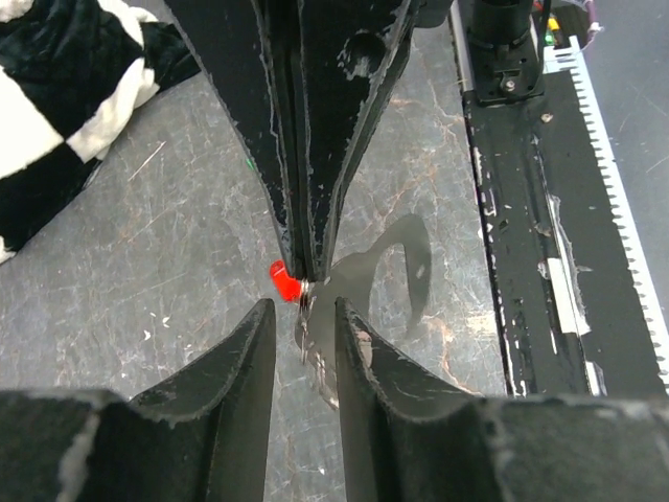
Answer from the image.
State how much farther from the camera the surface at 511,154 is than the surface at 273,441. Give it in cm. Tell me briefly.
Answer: The surface at 511,154 is farther by 7.3 cm.
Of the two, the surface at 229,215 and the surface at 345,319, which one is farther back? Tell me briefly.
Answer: The surface at 229,215 is deeper.
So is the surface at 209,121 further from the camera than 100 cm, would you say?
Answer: no
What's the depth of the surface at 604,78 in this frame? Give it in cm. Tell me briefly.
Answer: Its depth is about 49.3 cm.
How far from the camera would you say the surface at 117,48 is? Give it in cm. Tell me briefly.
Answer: It's 52.2 cm away.
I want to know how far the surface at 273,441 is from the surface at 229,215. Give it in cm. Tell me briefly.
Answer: Approximately 24.5 cm.
